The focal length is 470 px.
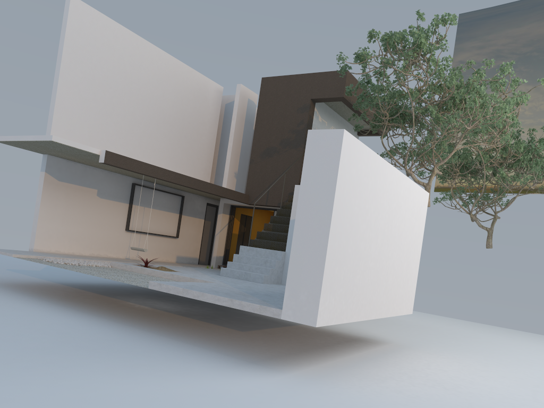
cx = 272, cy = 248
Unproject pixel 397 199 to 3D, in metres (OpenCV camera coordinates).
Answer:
(2.00, -0.78, 7.48)

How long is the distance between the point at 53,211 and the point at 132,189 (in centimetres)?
230

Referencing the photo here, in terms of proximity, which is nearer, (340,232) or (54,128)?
(340,232)

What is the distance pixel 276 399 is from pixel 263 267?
18.2ft

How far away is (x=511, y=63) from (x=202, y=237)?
32.1ft

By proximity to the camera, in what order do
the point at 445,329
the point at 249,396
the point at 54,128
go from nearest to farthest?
the point at 249,396
the point at 54,128
the point at 445,329

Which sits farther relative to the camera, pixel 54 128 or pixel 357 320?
pixel 54 128

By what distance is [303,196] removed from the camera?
18.9ft

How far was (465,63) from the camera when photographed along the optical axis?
22.7 metres

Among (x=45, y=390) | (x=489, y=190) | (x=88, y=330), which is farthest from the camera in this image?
(x=489, y=190)

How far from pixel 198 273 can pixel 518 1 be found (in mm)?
20804

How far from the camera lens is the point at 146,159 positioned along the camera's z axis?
42.2ft

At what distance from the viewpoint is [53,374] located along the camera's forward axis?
444 cm

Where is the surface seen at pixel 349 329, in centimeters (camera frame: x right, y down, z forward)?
(170, 178, 1034)

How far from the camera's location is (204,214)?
596 inches

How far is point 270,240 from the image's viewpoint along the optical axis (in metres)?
11.2

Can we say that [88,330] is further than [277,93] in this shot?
No

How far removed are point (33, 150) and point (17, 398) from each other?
311 inches

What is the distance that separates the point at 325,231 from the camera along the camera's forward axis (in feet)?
18.2

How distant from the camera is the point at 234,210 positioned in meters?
15.0

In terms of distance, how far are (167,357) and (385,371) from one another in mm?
3041

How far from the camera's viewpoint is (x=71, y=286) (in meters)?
10.8

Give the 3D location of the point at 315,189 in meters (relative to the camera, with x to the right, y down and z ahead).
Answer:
(0.52, -0.71, 5.67)
